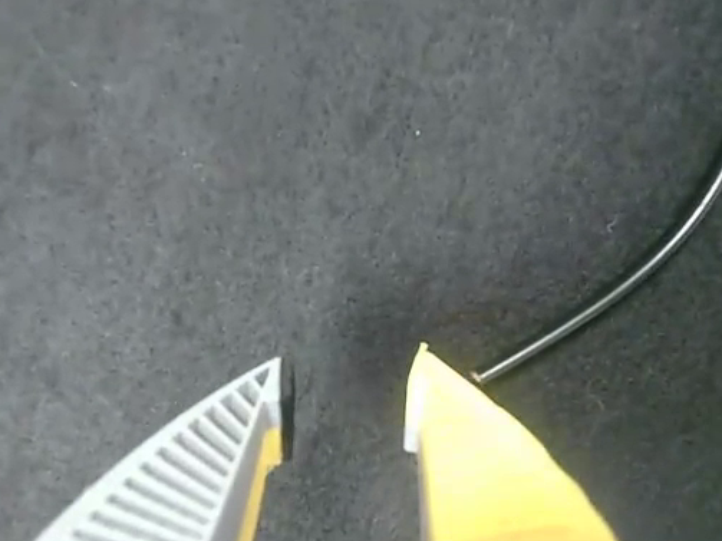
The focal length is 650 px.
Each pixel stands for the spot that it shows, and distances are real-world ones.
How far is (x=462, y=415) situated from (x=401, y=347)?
3.5 cm

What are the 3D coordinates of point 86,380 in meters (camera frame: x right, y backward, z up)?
(-0.061, -0.141, -0.024)

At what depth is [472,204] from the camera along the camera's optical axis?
139mm

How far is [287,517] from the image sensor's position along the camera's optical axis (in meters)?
0.147

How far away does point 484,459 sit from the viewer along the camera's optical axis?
3.89 inches

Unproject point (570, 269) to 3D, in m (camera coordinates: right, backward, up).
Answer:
(0.044, -0.142, 0.000)

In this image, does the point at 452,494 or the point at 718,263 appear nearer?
the point at 452,494

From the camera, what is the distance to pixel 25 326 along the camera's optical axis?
0.139 meters

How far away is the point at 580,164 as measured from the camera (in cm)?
13.9

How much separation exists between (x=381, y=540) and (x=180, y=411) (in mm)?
54

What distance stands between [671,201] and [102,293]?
122 millimetres

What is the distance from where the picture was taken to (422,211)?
139 mm

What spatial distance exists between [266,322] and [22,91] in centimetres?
7.0

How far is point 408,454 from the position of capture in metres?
0.146

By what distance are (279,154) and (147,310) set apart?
44mm

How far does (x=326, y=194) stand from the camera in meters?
0.138

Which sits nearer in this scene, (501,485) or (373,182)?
(501,485)

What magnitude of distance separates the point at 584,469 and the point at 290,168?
0.305 feet

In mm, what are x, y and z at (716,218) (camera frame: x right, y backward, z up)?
(74, -142, 11)

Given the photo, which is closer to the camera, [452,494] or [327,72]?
[452,494]

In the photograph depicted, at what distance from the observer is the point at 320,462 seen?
0.478ft
